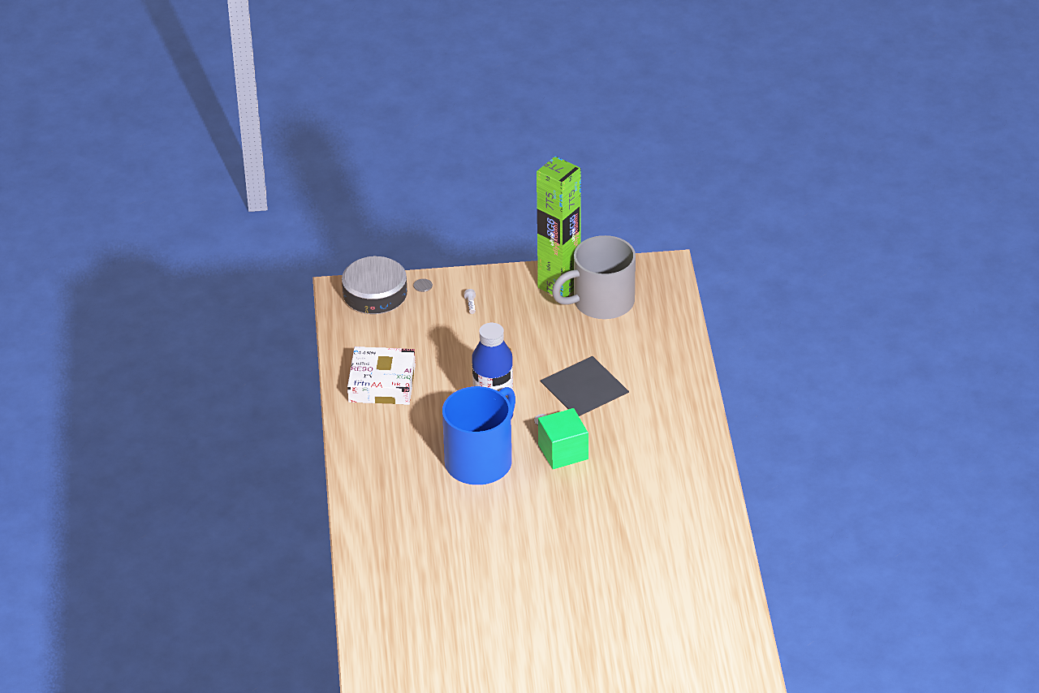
What distance is the spot at pixel [421, 288] from the camera at (meters)?

3.79

What's the spatial distance between the mug @ [478, 434] and the box @ [381, 375] (meters)?

0.22

How far does the camera sit from the coin @ [423, 285] (meters)?

3.79

Can you measure the spot at pixel [507, 432] to the coin @ [423, 285] (meters)?

0.37

camera to the box @ [381, 375] distance pls
Measure in meters.

3.62

does the spot at pixel [545, 379] sit further than 8 m away from the lens
Write 1 for yes and 0 for no.

0

